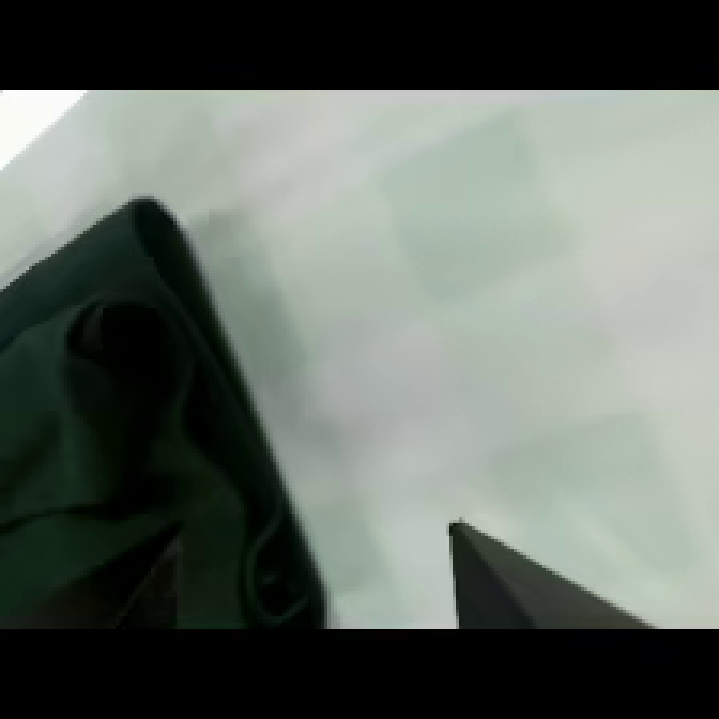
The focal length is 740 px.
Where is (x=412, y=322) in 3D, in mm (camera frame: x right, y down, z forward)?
(27, -21, 196)

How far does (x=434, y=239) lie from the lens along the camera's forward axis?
0.191 meters

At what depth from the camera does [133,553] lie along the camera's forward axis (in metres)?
0.169

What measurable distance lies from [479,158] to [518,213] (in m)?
0.017

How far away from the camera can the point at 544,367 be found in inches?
7.14

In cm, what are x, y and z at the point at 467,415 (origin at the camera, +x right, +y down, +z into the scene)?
(4.0, 0.4, 19.2)

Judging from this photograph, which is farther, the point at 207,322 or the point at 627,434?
the point at 207,322

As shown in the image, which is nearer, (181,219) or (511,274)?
(511,274)

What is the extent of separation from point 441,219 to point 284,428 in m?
0.075

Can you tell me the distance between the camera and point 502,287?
184mm

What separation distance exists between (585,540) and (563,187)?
86mm

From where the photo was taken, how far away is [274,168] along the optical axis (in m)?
0.211

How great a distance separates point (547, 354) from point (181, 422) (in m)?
0.107

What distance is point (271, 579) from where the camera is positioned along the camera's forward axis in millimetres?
223

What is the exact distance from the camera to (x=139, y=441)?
0.739ft

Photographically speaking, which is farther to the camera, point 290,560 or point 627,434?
point 290,560

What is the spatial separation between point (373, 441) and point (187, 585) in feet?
0.246

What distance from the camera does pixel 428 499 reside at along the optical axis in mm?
200

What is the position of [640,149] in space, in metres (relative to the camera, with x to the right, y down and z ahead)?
(0.074, -0.057, 0.166)

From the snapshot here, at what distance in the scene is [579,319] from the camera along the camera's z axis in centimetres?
17.6

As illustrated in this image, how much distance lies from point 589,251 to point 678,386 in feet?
0.122
